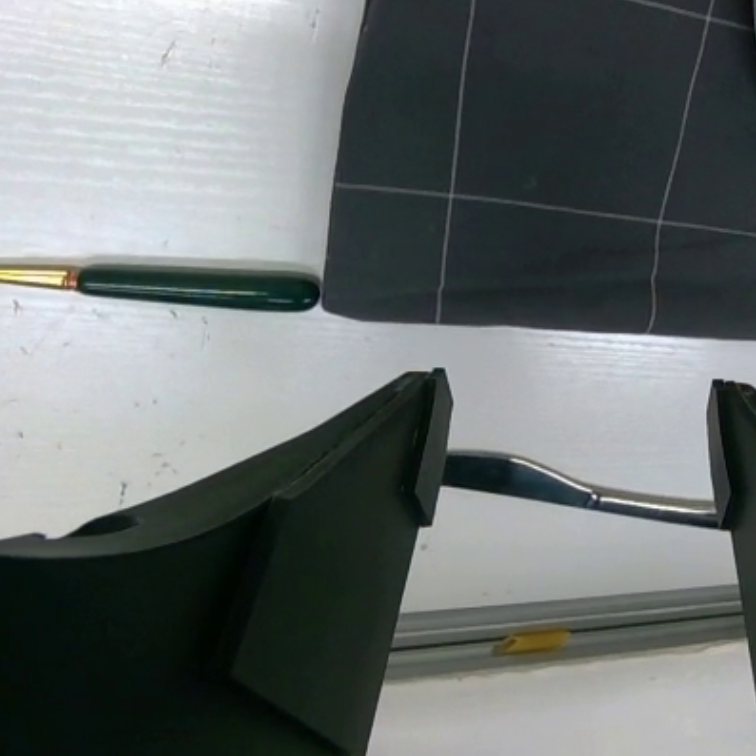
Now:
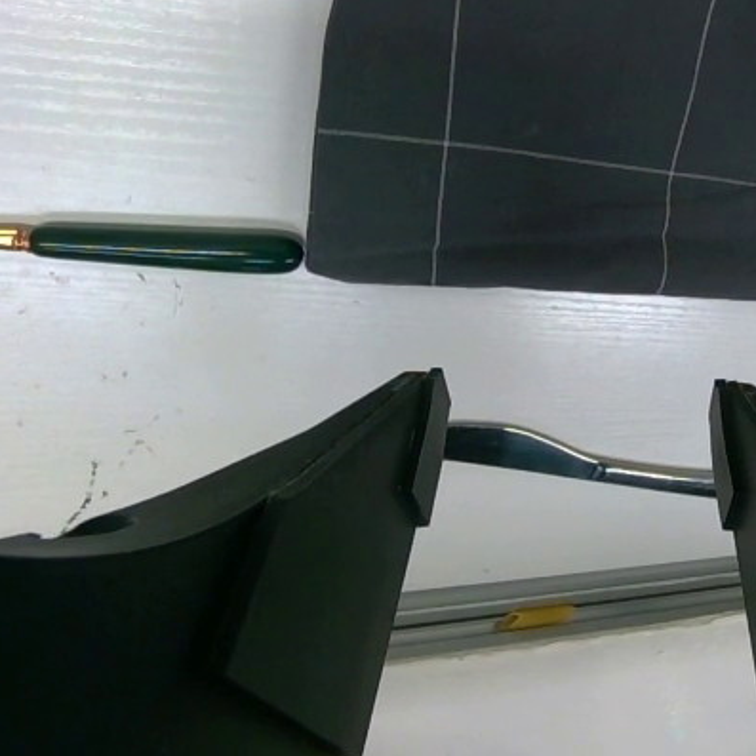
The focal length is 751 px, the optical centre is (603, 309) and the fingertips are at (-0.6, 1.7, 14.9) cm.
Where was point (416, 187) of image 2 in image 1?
[423, 233]
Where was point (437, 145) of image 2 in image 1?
[443, 197]
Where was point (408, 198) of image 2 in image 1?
[416, 244]
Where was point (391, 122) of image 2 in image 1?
[402, 176]
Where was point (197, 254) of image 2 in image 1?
[224, 294]
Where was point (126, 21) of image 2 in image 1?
[170, 89]
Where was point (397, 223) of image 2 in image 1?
[405, 266]
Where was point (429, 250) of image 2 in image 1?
[434, 291]
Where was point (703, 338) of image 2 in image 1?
[692, 374]
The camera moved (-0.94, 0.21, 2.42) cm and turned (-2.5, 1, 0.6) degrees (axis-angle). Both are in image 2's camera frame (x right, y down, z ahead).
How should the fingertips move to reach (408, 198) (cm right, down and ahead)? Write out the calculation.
In image 1: (416, 244)
Lens distortion: small, but there's too little parallax to triangulate reliably
Depth by eye ≈ 27.4 cm
Right of the camera = (x − centre x) × depth ÷ focal length = (408 − 603) × 27.4 ÷ 751 = -7.1 cm
Down from the camera = (y − centre y) × depth ÷ focal length = (198 − 309) × 27.4 ÷ 751 = -4.0 cm
From the fingertips = (right, down, depth) − fingertips = (-7.1, -4.0, 27.4) − (-0.6, 1.7, 14.9) = (-6.5, -5.7, 12.5) cm
Between the fingers? no
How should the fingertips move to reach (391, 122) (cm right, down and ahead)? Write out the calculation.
In image 1: (402, 176)
Lens distortion: small
Corrected for the turn = (402, 176) rotated by (2.5, -1, -0.6) degrees = (384, 143)
Parallax in y = 143 − 122 = 21 px
Pixels from centre = 143 − 309 = -166 px
Depth = (focal length × move down − pixels from centre × move ahead) ÷ parallax = (751 × 0.21 − (-166) × 2.42) ÷ 21 = (157.71 − (-401.72)) ÷ 21 = 559.43 ÷ 21 = 26.6 cm
Right of the camera = (x − centre x) × depth ÷ focal length = (391 − 603) × 26.6 ÷ 751 = -7.5 cm
Down from the camera = (y − centre y) × depth ÷ focal length = (122 − 309) × 26.6 ÷ 751 = -6.6 cm
From the fingertips = (right, down, depth) − fingertips = (-7.5, -6.6, 26.6) − (-0.6, 1.7, 14.9) = (-6.9, -8.3, 11.7) cm
Between the fingers? no
